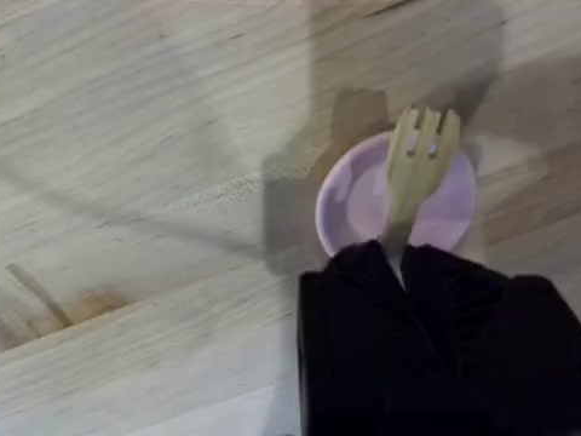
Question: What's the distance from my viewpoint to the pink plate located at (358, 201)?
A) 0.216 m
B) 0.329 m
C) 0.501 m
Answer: A

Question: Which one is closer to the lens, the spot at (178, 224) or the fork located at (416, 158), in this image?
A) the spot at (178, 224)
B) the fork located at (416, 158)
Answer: B

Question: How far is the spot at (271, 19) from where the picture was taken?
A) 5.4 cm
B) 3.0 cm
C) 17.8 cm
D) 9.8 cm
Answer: C

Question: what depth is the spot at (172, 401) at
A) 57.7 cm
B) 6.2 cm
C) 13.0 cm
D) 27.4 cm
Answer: D

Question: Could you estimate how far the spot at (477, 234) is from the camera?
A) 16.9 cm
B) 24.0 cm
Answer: B

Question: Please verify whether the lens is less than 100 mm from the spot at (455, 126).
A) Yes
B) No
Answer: B

